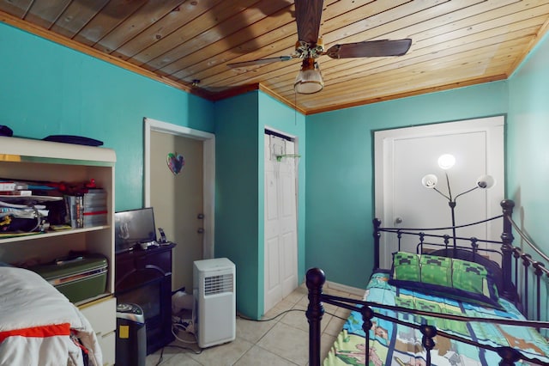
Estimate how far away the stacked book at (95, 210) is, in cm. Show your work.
Edges: (94, 188), (95, 226)
Real size ≈ 26.0 cm
Size in the image = √((95 − 94)² + (226 − 188)²) = 38 px
Focal length ≈ 240 px
Distance = focal length × real size / size in the image = 240 × 26.0 / 38 = 164.2 cm
